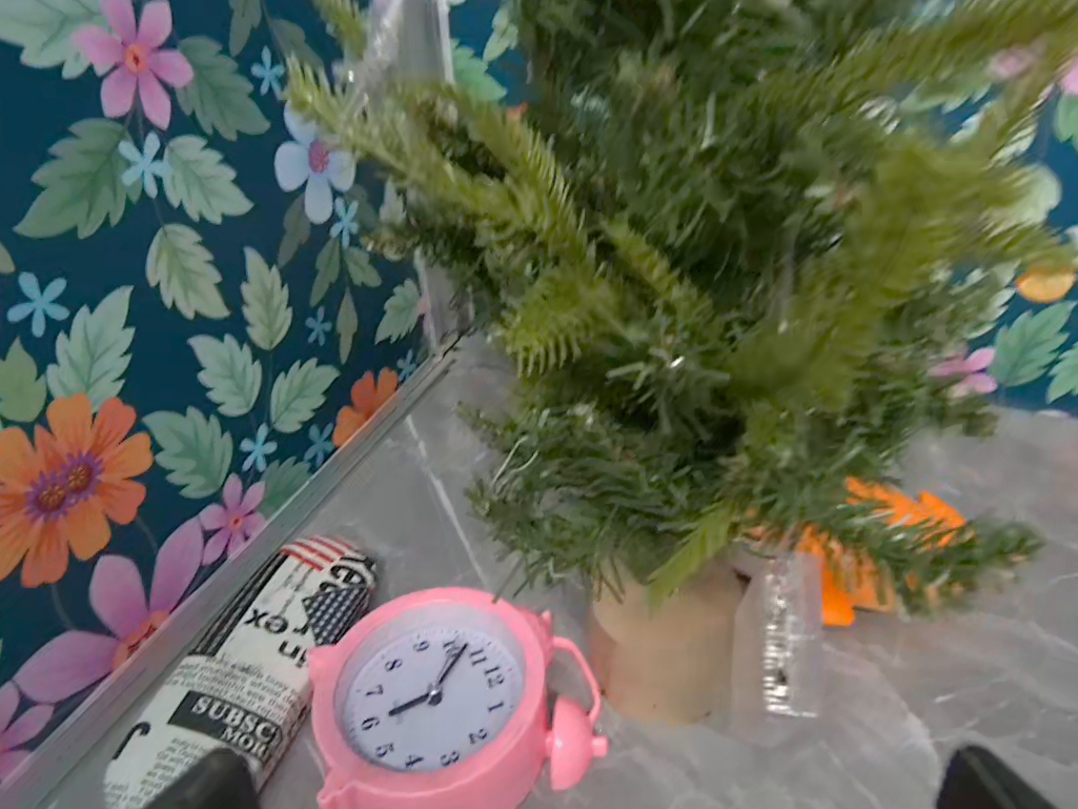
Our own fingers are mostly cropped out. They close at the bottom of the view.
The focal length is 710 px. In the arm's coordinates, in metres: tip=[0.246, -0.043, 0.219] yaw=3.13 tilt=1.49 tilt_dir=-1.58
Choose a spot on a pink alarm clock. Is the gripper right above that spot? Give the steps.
Pink alarm clock: at (434, 707)
Going straight down, the gripper lands: below the image
Offset right in the image ≈ -0.076 m
Offset up in the image ≈ 0.147 m
Image right, in the arm's axes = (cos(yaw), sin(yaw)) = (cos(3.13), sin(3.13)) = (-1.000, 0.012)
Image up, in the arm's axes = (-sin(yaw), cos(yaw)) = (-0.012, -1.000)
Move = offset right · image right + offset up · image up = -0.076 · (-1.000, 0.012) + 0.147 · (-0.012, -1.000) = (0.074, -0.148) m
New position = tip + move = (0.246, -0.043) + (0.074, -0.148) = (0.320, -0.191) m
Length of the move = √(0.074² + (-0.148)²) = 0.165 m
Lined up (within 0.02 m)? 0.165 ≥ 0.02, so no
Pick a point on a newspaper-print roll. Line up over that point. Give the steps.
Newspaper-print roll: at (247, 674)
Going straight down, the gripper lands: below the image
Offset right in the image ≈ -0.163 m
Offset up in the image ≈ 0.158 m
Image right, in the arm's axes = (cos(yaw), sin(yaw)) = (cos(3.13), sin(3.13)) = (-1.000, 0.012)
Image up, in the arm's axes = (-sin(yaw), cos(yaw)) = (-0.012, -1.000)
Move = offset right · image right + offset up · image up = -0.163 · (-1.000, 0.012) + 0.158 · (-0.012, -1.000) = (0.161, -0.160) m
New position = tip + move = (0.246, -0.043) + (0.161, -0.160) = (0.407, -0.203) m
Length of the move = √(0.161² + (-0.160)²) = 0.227 m
Already lined up (within 0.02 m)? 0.227 ≥ 0.02, so no
